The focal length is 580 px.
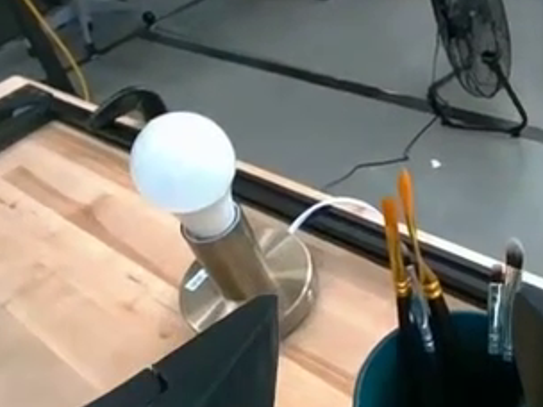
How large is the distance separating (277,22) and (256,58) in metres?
0.37

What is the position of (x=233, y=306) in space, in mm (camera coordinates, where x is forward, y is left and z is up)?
(393, 24, -69)

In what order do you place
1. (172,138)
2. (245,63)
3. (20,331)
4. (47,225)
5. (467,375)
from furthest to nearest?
(245,63)
(47,225)
(20,331)
(172,138)
(467,375)

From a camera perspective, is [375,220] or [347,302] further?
[375,220]

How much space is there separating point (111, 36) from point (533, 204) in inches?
95.55

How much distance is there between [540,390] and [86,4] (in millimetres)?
3593

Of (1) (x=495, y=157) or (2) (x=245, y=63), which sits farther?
(2) (x=245, y=63)

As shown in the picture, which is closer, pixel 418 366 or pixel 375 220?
pixel 418 366

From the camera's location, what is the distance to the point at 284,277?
39.8cm

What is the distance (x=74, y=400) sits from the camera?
0.39 m

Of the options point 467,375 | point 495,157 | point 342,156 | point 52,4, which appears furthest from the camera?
point 52,4

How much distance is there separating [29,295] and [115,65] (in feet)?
8.72

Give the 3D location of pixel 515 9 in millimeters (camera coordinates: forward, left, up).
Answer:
(2487, -1097, 875)

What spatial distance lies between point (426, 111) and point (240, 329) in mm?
2057

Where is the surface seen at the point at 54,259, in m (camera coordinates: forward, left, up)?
(0.517, 0.181, -0.048)

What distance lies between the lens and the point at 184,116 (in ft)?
1.10

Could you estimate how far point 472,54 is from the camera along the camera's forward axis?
1.77 m

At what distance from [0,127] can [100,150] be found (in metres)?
0.15

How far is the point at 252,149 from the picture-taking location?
2.12 metres

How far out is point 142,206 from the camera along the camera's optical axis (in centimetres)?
54.4

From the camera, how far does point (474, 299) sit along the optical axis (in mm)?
364

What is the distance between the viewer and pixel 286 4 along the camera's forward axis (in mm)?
3075

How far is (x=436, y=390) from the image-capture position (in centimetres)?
23.8
